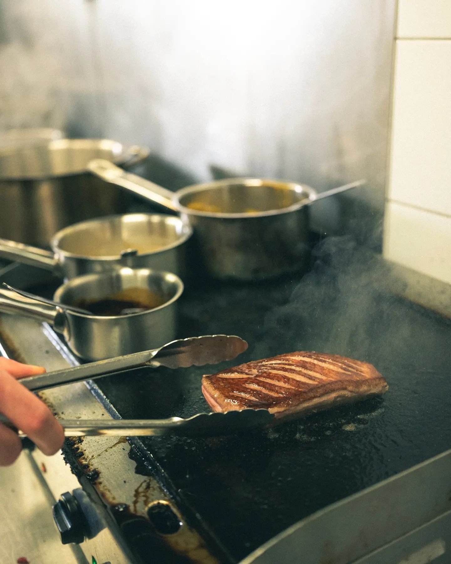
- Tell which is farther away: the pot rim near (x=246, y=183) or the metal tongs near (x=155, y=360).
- The pot rim
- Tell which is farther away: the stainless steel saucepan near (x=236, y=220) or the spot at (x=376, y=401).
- The stainless steel saucepan near (x=236, y=220)
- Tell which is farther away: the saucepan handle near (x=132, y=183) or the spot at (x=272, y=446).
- The saucepan handle near (x=132, y=183)
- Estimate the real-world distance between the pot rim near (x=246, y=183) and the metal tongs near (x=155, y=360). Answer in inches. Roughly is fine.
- 15in
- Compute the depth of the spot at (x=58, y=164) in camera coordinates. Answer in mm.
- 1518mm
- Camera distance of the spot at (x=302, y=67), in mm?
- 1072mm
